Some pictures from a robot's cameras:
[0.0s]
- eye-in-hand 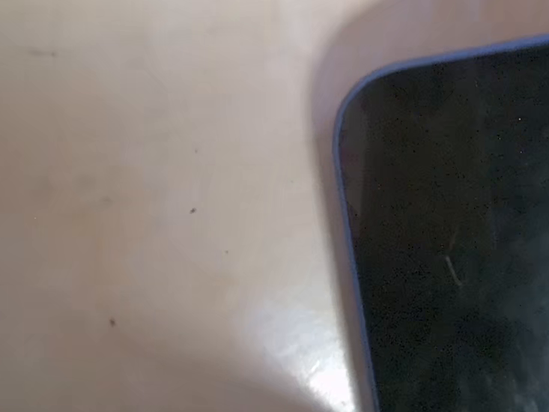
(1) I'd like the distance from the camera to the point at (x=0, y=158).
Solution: ~7.6cm
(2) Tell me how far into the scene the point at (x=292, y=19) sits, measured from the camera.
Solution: ~8.3cm
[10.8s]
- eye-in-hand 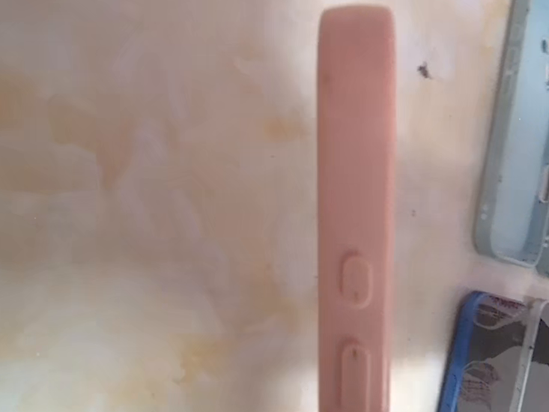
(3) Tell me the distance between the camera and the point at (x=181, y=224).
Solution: ~14.8cm
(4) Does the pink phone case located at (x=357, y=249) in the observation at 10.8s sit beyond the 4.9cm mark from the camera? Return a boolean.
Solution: true
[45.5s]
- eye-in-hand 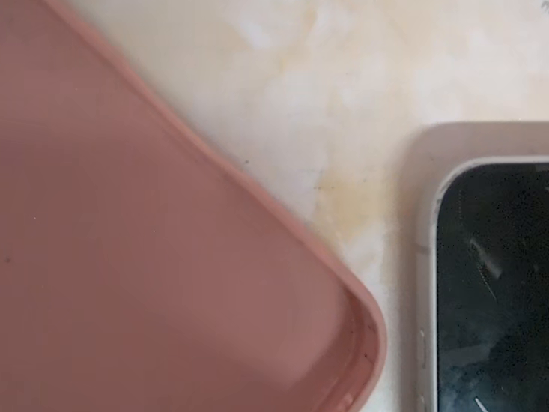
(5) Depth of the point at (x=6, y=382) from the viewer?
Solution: ~8.8cm
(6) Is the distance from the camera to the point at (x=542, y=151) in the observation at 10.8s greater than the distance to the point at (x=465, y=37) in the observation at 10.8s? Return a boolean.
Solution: true
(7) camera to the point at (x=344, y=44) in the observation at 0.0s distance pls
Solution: ~8.6cm
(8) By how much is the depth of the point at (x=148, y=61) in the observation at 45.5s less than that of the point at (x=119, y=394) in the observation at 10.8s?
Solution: 5.0cm
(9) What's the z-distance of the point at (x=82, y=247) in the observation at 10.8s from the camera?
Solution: ~13.1cm
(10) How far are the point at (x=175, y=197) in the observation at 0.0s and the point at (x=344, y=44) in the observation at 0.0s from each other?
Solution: ~3.7cm
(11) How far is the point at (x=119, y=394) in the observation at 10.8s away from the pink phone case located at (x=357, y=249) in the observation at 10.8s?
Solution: ~9.8cm
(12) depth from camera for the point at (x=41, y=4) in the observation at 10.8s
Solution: ~12.0cm
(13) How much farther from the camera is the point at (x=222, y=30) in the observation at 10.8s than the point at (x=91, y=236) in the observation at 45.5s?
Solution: 6.0cm
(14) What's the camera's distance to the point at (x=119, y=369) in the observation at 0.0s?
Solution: ~8.4cm
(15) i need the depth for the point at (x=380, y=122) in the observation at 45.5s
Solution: ~9.7cm
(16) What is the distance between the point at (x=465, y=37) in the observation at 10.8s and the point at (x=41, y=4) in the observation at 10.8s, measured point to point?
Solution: ~18.9cm
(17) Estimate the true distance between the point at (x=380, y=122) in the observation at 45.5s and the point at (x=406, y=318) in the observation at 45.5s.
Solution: ~3.7cm
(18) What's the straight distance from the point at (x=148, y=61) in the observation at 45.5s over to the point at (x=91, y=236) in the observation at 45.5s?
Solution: ~2.9cm
